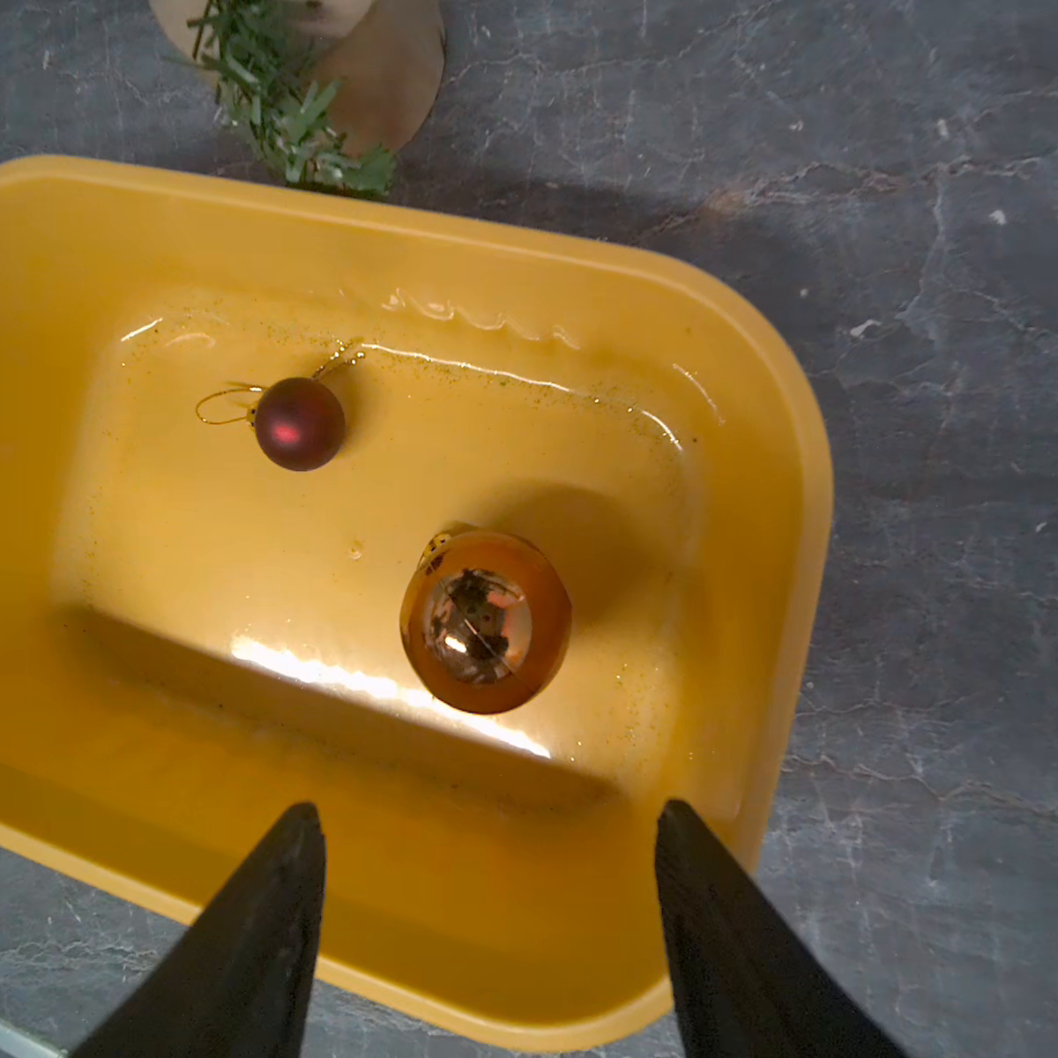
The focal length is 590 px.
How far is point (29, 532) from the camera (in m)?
0.20
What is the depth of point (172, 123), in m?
0.23
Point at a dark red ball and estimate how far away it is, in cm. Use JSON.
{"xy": [298, 413], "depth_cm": 18.3}
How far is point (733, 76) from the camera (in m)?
0.19
